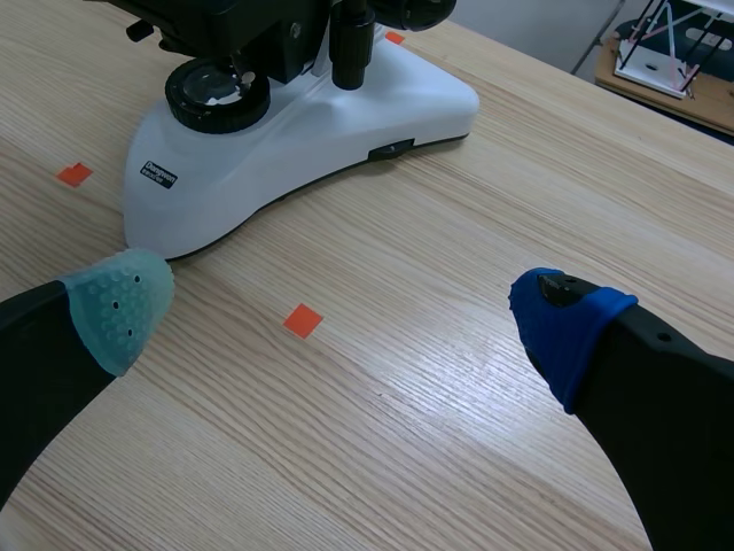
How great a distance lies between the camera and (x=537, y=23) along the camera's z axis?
4.236ft

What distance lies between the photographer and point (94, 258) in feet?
1.014

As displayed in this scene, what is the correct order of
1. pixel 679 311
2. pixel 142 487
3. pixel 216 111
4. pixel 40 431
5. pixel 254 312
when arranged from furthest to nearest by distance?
pixel 679 311 > pixel 254 312 > pixel 216 111 > pixel 142 487 > pixel 40 431

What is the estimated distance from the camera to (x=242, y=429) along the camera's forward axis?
266 mm

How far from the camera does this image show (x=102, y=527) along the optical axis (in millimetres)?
234

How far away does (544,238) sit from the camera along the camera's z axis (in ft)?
1.195

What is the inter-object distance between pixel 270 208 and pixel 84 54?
249mm

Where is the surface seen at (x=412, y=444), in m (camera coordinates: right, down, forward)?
(0.023, 0.105, 0.274)

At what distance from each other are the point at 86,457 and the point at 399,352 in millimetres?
193

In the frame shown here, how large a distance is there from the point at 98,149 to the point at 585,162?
0.422 metres

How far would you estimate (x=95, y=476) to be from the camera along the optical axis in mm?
245

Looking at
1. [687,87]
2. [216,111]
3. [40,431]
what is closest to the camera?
[40,431]

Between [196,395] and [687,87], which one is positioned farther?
[687,87]

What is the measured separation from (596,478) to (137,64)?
499 mm

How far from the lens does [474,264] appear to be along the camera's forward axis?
0.344 meters

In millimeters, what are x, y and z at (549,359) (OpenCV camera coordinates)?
(40, 20, 102)

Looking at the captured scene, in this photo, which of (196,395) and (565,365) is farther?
(196,395)

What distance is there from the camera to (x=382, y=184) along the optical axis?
373 mm

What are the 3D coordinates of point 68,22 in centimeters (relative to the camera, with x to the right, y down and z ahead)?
(-29.6, -24.2, 42.8)

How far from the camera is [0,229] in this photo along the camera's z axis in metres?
0.313

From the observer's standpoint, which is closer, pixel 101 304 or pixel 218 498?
pixel 101 304

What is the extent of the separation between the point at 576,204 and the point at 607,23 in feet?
3.588

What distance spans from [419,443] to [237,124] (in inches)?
8.90
